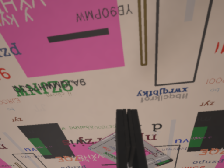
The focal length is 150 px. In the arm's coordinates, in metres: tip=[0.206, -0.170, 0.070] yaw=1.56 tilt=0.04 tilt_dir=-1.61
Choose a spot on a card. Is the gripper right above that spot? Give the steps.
Card: pixel (109, 152)
Spot straight below the gripper: (124, 94)
Error right in the image: about -0.011 m
Error up in the image: about -0.084 m
Image right, in the arm's axes = (cos(yaw), sin(yaw)) = (cos(1.56), sin(1.56)) = (0.011, 1.000)
Image up, in the arm's axes = (-sin(yaw), cos(yaw)) = (-1.000, 0.011)
Move = error right * image right + error up * image up = -0.011 * (0.011, 1.000) + (-0.084) * (-1.000, 0.011) = (0.084, -0.012) m
New position = tip + move = (0.206, -0.170) + (0.084, -0.012) = (0.290, -0.182) m
Distance to move = sqrt(0.084^2 + (-0.012)^2) = 0.085 m
Lined up (within 0.02 m)? 0.085 >= 0.02, so no
